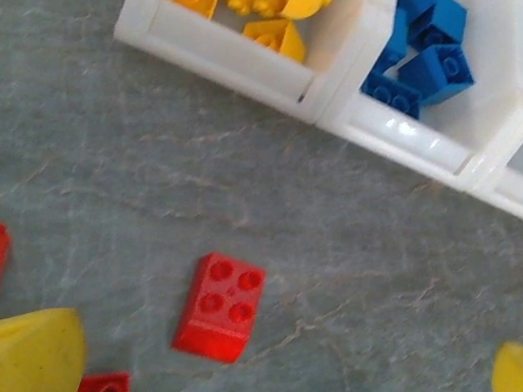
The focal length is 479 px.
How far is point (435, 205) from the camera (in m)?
0.347
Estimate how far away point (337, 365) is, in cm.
27.2
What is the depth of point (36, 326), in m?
0.081
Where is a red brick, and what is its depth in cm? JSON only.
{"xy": [219, 308], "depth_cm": 22.8}
